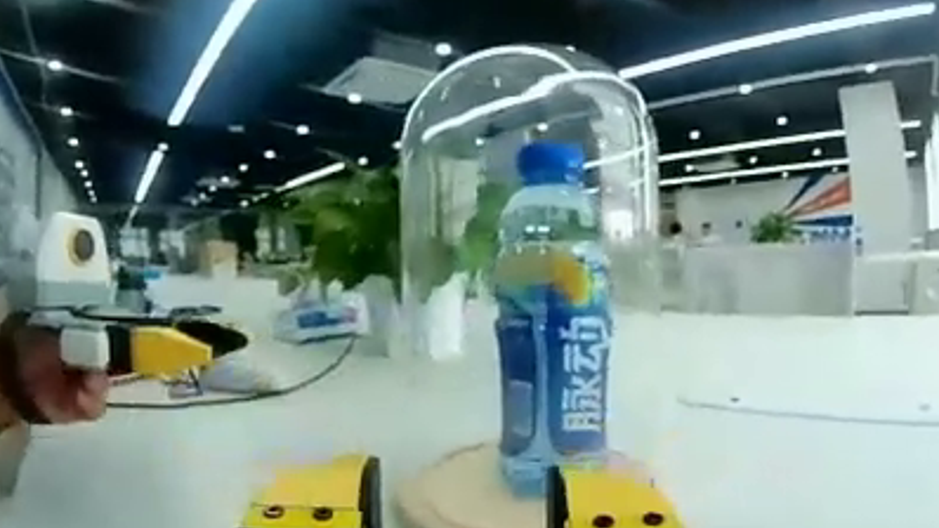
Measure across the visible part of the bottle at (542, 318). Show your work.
Physical size ≈ 6.4 cm
Edge pixels: (497, 320), (610, 316)
Apparent size = √((610 − 497)² + (320 − 316)²) = 113 px
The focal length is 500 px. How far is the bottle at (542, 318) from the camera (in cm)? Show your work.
Distance = focal length × physical size / apparent size = 500 × 6.4 / 113 = 28.3 cm
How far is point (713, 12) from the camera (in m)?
3.20
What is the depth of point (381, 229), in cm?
69.5
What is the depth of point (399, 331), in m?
0.74
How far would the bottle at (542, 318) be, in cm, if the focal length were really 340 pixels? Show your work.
Distance = focal length × physical size / apparent size = 340 × 6.4 / 113 = 19.3 cm
